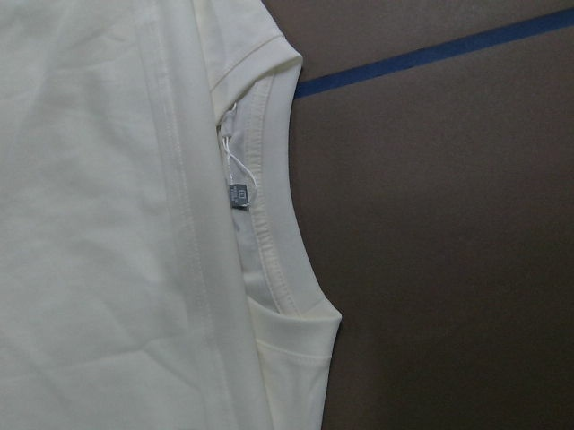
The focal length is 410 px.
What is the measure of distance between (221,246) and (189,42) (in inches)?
5.69

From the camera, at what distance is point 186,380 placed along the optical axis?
253 millimetres

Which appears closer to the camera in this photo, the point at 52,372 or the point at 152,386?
the point at 152,386

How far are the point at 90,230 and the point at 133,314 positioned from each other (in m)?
0.07

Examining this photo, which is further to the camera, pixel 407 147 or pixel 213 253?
pixel 213 253

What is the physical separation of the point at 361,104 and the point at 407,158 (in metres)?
0.04

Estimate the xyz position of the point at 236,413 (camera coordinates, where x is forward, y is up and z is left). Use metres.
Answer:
(0.240, -0.116, 0.030)

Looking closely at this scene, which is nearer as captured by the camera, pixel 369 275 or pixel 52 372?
pixel 369 275

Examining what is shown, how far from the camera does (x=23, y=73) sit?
33.0 centimetres

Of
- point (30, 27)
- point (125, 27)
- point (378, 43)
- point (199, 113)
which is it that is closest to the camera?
point (378, 43)

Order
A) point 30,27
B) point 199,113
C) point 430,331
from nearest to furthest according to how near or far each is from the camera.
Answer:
1. point 430,331
2. point 199,113
3. point 30,27

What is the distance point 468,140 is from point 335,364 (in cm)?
14.6

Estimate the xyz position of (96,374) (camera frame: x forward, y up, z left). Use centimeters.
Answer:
(27.0, -10.5, 12.5)

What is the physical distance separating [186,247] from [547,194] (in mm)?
210

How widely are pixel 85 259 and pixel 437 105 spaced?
0.818 feet

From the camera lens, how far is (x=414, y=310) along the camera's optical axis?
22.5 cm

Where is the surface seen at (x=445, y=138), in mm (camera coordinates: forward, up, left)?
(235, 43, -89)

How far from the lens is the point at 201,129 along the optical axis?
274mm

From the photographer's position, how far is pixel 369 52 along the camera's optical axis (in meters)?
0.26

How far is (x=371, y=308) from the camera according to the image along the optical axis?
0.23 meters

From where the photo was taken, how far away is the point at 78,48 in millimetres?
318

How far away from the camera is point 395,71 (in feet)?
0.82

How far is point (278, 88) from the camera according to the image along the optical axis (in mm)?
263
